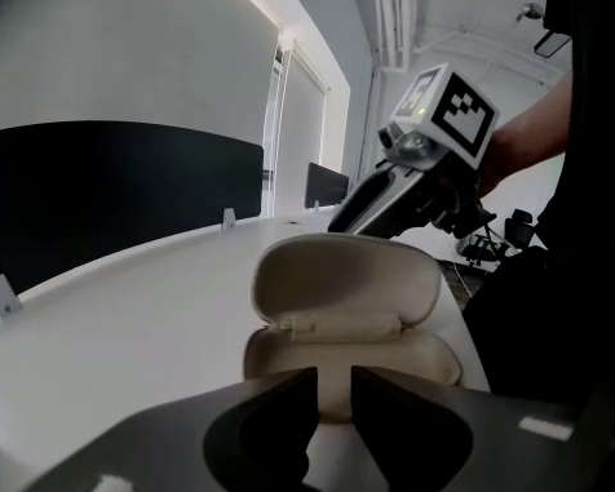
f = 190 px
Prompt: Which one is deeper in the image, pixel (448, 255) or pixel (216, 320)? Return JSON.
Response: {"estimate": "pixel (448, 255)"}

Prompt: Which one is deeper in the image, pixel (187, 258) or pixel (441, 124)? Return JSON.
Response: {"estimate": "pixel (187, 258)"}

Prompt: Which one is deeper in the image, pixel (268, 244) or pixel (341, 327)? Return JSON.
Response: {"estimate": "pixel (268, 244)"}

